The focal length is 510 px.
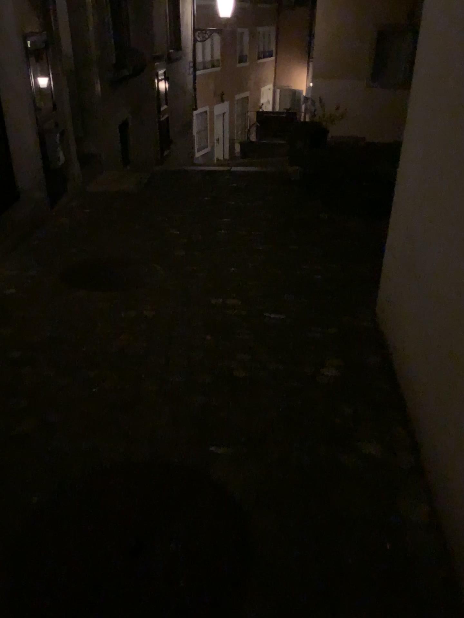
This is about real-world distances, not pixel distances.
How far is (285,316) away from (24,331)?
1.46m

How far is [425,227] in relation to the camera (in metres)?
1.97

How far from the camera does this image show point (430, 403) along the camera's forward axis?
178 cm

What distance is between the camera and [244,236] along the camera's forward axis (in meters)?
4.55

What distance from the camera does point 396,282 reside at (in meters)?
2.41

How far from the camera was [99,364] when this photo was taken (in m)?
2.45

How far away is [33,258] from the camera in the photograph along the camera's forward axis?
12.4ft

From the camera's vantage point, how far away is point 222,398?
2242 millimetres

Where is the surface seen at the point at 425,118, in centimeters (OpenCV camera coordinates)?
(77, -73, 203)

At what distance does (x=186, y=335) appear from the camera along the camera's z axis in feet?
9.04

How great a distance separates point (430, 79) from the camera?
6.49 feet

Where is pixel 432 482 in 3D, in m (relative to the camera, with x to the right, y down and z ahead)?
(0.67, 0.60, 1.71)

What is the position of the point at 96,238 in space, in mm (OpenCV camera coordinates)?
(-1139, -537, 4328)

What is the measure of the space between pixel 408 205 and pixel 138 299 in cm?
169
